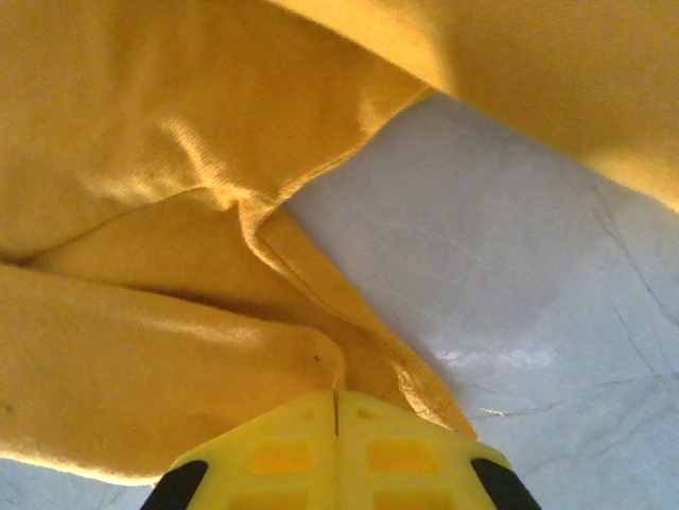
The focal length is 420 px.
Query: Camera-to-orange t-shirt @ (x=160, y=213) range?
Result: approximately 9.7 centimeters
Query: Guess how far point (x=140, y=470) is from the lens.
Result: approximately 10.7 centimeters
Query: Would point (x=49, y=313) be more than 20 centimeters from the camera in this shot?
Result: nope
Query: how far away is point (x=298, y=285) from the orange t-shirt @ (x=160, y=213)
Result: approximately 3.6 centimeters
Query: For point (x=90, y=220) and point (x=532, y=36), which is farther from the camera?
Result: point (x=90, y=220)
